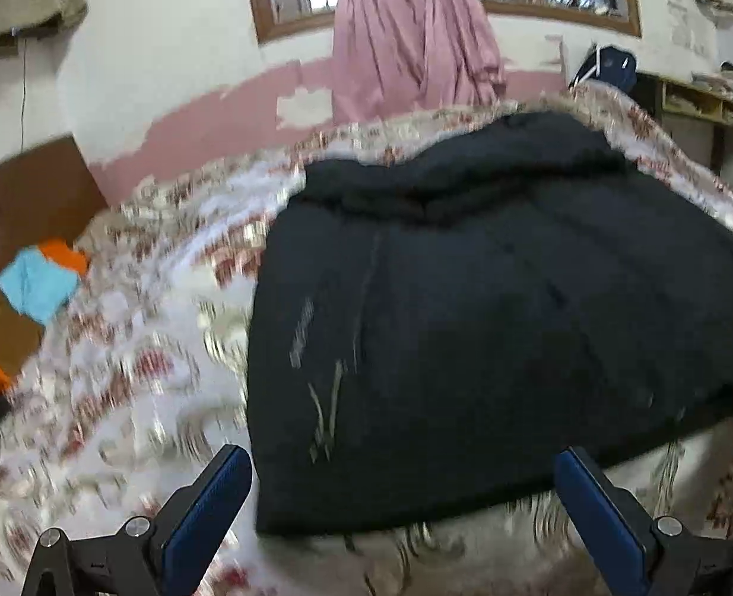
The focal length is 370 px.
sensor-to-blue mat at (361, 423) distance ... no blue mat in view
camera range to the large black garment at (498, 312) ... 21 cm
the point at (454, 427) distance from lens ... 18 cm
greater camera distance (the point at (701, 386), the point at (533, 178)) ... the point at (533, 178)
